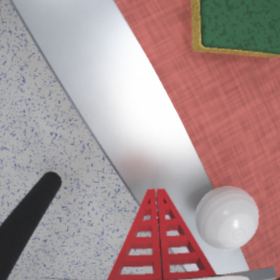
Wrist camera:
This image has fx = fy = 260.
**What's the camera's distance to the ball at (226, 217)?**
That's 13.3 centimeters.

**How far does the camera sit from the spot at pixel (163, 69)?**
Approximately 15.1 centimeters.

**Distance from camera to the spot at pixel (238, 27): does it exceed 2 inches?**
yes

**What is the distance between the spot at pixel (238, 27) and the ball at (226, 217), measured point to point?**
Close to 10.1 centimeters.

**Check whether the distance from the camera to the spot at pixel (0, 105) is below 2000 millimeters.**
yes

